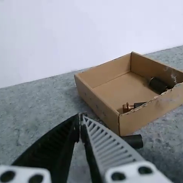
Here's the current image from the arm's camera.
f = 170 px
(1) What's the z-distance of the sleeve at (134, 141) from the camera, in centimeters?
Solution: Measured from the camera, the sleeve at (134, 141) is 23.7 centimeters away.
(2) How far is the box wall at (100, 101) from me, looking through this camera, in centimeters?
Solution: In this image, the depth of the box wall at (100, 101) is roughly 26.6 centimeters.
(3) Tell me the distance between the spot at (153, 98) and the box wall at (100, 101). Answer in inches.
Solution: The segment joining the spot at (153, 98) and the box wall at (100, 101) has a length of 3.0 inches.
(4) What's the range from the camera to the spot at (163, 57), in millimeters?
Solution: The distance between the lens and the spot at (163, 57) is 454 millimeters.
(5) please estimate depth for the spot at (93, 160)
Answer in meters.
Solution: The camera is separated from the spot at (93, 160) by 0.091 meters.
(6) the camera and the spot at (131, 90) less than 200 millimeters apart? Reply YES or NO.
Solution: NO
